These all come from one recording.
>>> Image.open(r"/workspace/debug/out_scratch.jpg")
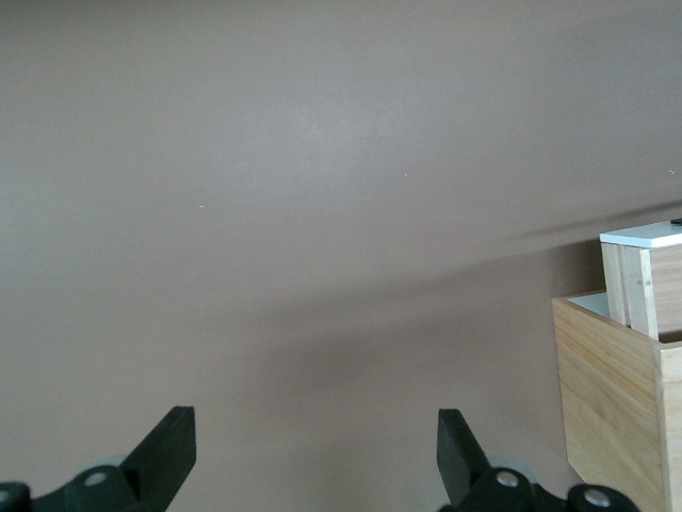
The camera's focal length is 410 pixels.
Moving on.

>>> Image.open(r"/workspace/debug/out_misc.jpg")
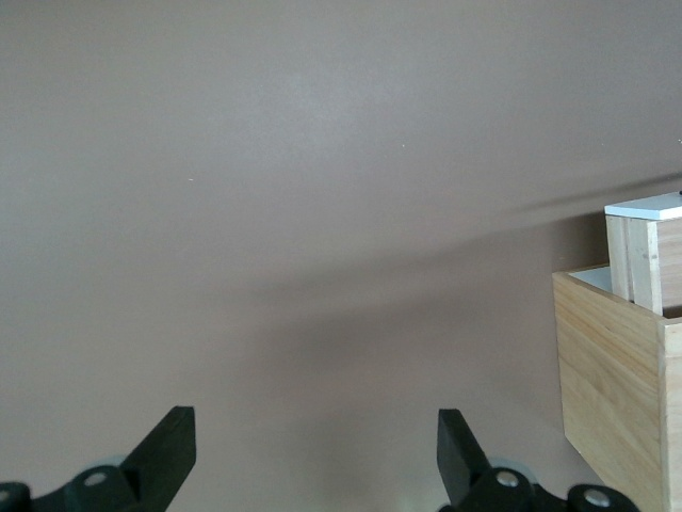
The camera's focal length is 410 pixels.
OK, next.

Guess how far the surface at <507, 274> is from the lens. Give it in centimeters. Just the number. 57.6
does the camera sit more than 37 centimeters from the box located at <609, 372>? yes
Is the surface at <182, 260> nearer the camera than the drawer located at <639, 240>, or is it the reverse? drawer located at <639, 240>
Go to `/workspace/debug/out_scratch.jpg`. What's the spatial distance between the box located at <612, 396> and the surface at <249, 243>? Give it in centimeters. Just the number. 49.3
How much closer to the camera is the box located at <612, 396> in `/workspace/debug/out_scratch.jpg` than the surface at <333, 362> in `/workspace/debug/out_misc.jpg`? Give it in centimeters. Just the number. 11.6
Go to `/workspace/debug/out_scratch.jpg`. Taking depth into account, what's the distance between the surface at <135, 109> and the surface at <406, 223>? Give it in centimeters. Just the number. 39.5
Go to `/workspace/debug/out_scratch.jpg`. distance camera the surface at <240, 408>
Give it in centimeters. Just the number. 61.2
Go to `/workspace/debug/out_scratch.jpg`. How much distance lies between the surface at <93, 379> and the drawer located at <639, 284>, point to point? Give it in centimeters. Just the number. 71.9
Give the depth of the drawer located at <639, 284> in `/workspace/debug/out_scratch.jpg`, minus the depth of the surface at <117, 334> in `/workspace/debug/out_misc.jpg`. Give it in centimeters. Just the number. -15.2
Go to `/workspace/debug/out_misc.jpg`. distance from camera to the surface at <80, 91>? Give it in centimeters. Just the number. 51.8
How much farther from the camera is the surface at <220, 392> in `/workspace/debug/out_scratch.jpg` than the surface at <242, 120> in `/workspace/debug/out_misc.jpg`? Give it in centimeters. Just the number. 8.0
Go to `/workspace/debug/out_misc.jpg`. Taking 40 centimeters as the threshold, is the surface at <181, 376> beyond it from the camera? yes
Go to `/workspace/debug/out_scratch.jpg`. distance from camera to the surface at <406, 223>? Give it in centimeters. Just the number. 57.2
